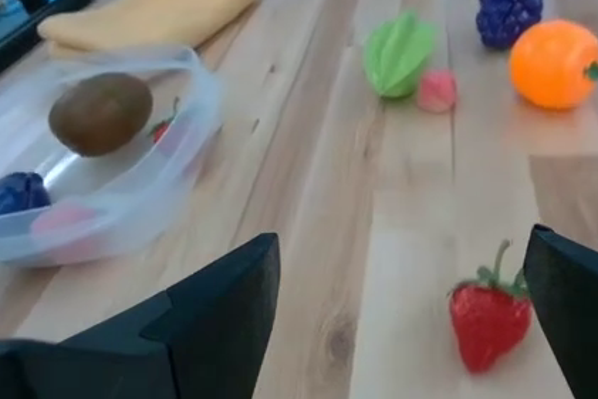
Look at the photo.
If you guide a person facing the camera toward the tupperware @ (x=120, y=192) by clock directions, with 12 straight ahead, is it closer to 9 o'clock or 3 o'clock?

3 o'clock

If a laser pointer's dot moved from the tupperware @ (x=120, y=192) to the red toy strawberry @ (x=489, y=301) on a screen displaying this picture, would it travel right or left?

right

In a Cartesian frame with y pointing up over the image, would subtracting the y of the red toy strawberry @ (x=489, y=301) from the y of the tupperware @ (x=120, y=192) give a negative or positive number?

positive

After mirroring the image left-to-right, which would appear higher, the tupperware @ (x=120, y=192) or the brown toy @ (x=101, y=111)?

the brown toy

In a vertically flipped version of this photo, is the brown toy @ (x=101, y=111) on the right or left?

left

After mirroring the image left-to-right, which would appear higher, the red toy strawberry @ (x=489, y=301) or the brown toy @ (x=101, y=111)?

the brown toy

